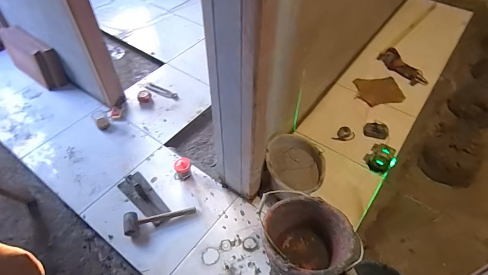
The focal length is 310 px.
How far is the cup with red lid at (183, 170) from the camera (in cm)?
150.3
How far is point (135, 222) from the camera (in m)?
1.321
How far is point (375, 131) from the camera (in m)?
1.635
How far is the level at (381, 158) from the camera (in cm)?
151.2
